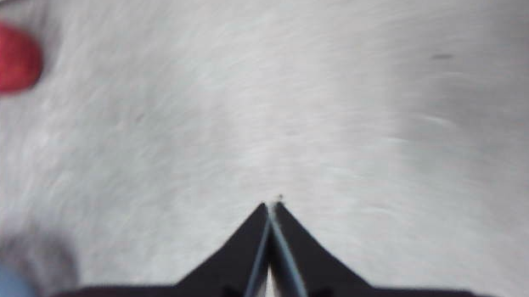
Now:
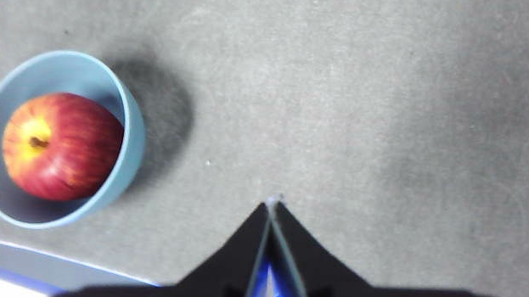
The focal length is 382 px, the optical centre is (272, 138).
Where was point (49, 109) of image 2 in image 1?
out of view
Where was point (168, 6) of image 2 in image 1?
[47, 179]
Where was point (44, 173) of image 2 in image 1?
out of view
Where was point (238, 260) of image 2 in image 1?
on the gripper
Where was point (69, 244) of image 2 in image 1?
out of view
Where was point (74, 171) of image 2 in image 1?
out of view
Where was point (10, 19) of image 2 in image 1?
out of view
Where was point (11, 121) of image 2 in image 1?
out of view
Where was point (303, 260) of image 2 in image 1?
on the gripper
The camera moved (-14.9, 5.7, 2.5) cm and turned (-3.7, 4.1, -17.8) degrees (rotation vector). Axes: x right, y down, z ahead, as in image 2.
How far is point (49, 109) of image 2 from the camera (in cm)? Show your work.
Match in image 1: out of view, so can't triangulate
Depth by eye ≈ 24.6 cm
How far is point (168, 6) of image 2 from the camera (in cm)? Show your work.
Match in image 1: (47, 179)
Lens distortion: small
With the camera's turn undone = (47, 179) rotated by (3.7, -4.1, 17.8) degrees = (11, 78)
Shift in x = 11 - 168 = -157 px
Pixels from centre = 11 - 272 = -261 px
Depth = (focal length * move right - pixels from centre * move ahead) / shift = (382 * (-14.9) - (-261) * 2.5) / (-157) = (-5691.8 - (-652.5)) / (-157) = -5039.3 / (-157) = 32.1 cm
